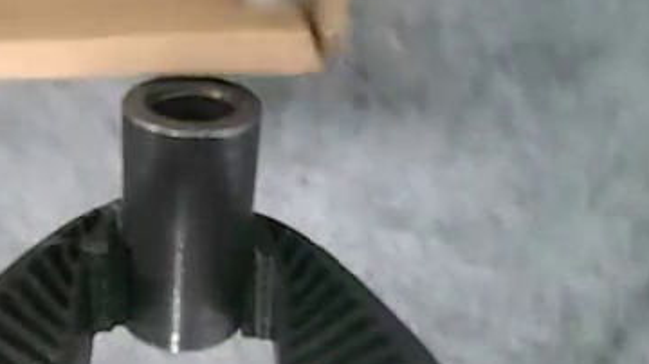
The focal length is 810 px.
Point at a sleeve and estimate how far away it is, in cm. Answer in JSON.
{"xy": [184, 218], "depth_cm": 10.4}
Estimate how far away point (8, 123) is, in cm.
15.4
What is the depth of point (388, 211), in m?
0.152
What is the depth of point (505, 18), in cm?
14.5
